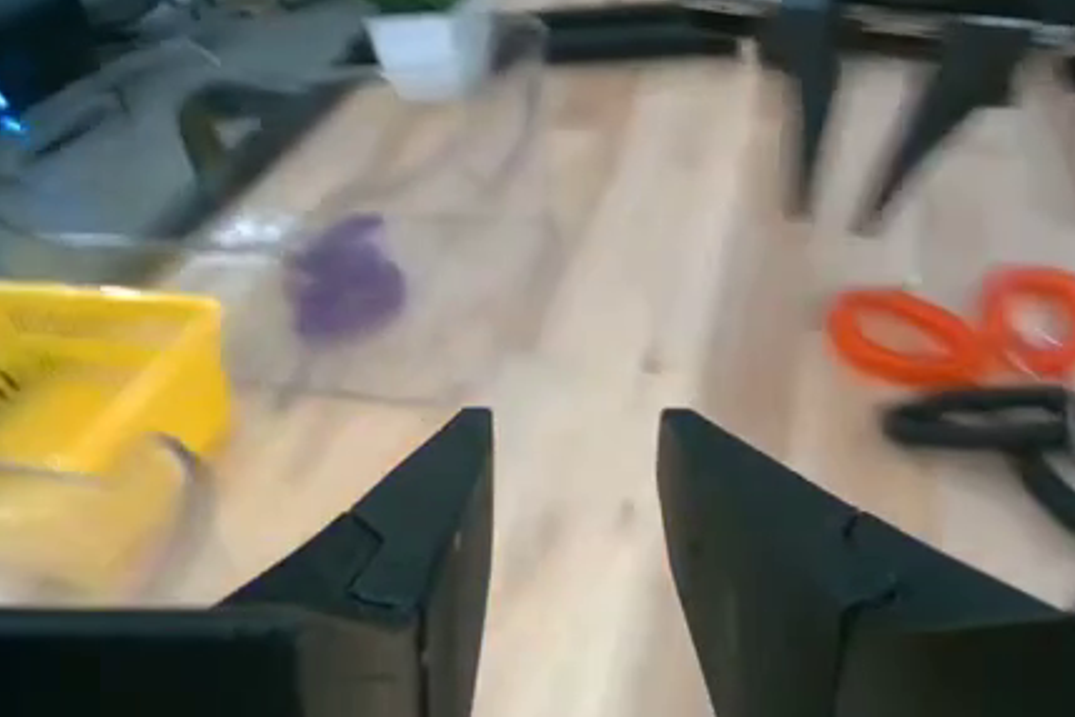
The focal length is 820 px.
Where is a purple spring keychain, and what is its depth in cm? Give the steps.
Location: (342, 277)
Edges: (289, 300), (391, 263)
Apparent span = sqrt((391 - 289)**2 + (300 - 263)**2) = 109 px
Actual span ~ 5.5 cm
Depth = focal length * actual span / apparent span = 820 * 5.5 / 109 = 41.4 cm
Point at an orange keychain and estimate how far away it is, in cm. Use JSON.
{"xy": [983, 349], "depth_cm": 30.6}
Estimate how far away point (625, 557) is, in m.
0.271
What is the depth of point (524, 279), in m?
0.409
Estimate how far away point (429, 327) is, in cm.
39.3
